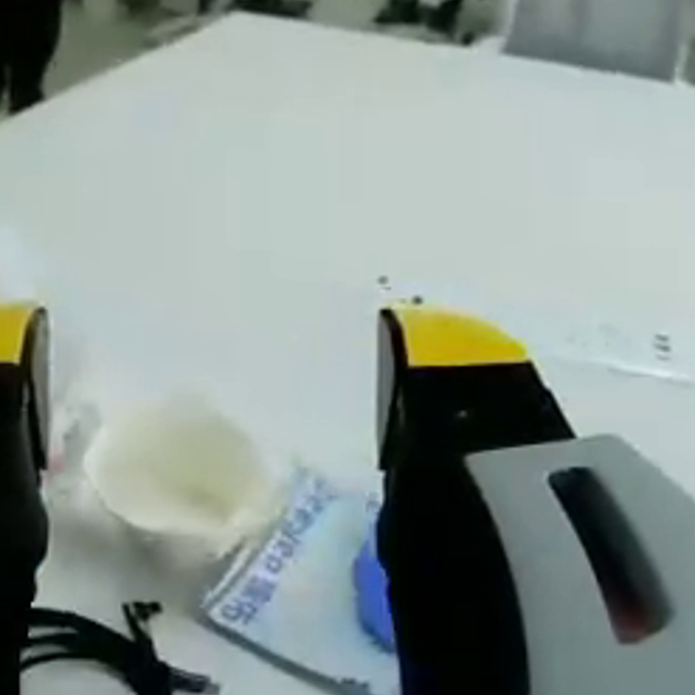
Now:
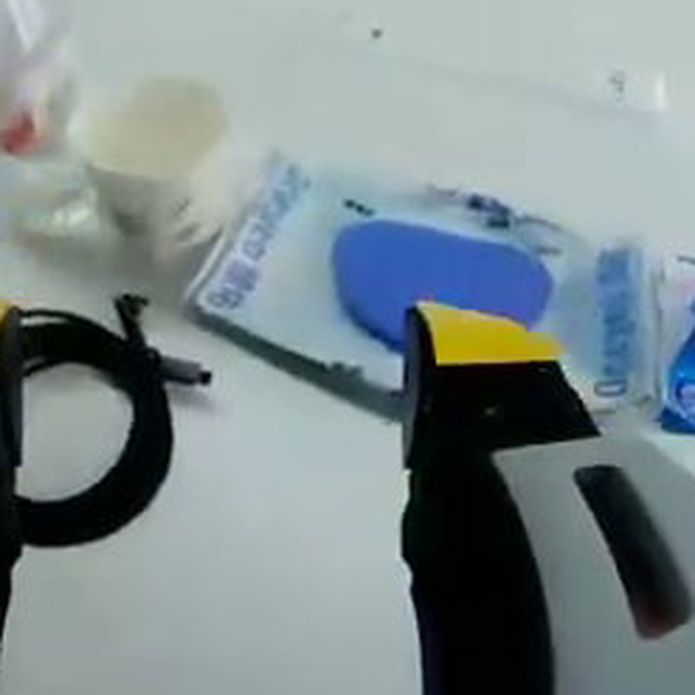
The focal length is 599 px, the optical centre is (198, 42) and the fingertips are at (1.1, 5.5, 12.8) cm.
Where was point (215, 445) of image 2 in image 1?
out of view
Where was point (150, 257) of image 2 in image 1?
[164, 571]
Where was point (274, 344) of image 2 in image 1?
[286, 659]
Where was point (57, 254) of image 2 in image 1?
[70, 536]
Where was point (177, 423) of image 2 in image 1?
out of view
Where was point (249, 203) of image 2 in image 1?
[273, 520]
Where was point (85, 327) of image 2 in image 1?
[92, 629]
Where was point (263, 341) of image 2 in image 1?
[274, 656]
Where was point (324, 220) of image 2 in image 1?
[348, 533]
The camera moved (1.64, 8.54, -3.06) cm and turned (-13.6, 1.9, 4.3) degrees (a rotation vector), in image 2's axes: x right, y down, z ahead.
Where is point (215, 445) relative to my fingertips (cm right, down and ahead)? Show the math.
Same point in image 1: out of view, so can't triangulate
Estimated depth ≈ 20.3 cm
Right of the camera ≈ 0.7 cm
Down from the camera ≈ 16.5 cm
From the fingertips = (right, down, depth) - fingertips = (0.7, 16.5, 20.3) - (1.1, 5.5, 12.8) = (-0.4, 11.0, 7.5) cm
Between the fingers? no
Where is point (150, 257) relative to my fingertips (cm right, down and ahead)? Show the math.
Same point in image 1: (164, 571)
Lens distortion: too large to triangulate
Estimated depth ≈ 27.4 cm
Right of the camera ≈ -2.3 cm
Down from the camera ≈ 10.4 cm
From the fingertips = (right, down, depth) - fingertips = (-2.3, 10.4, 27.4) - (1.1, 5.5, 12.8) = (-3.4, 4.9, 14.6) cm
Between the fingers? no
